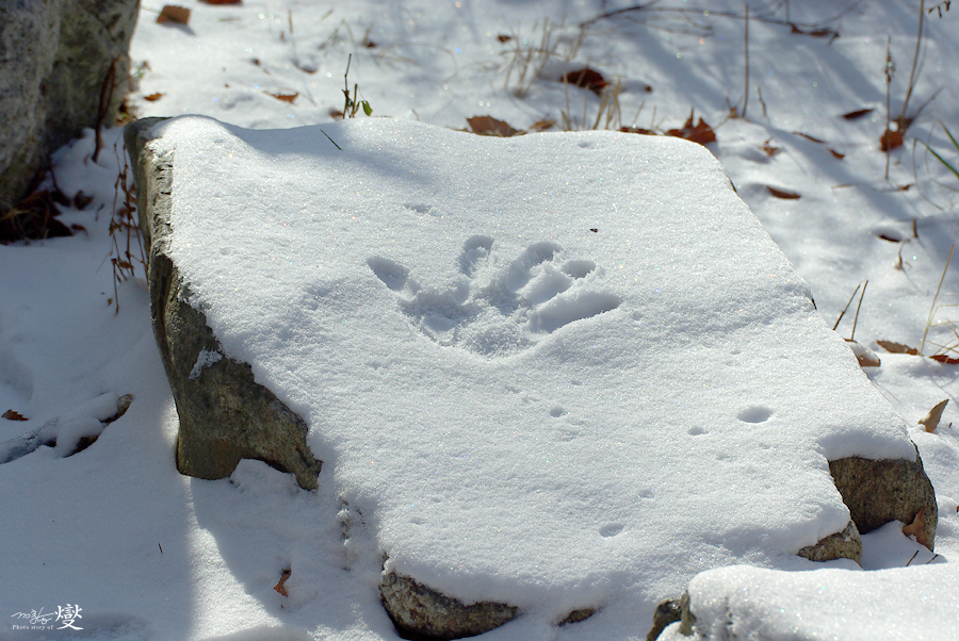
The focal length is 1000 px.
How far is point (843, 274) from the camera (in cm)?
101.6
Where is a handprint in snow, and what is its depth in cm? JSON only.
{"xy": [501, 297], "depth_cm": 72.8}
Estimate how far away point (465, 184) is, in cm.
79.9
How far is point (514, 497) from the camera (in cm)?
59.7
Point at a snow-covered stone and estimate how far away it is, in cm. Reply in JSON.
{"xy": [520, 351], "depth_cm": 69.0}
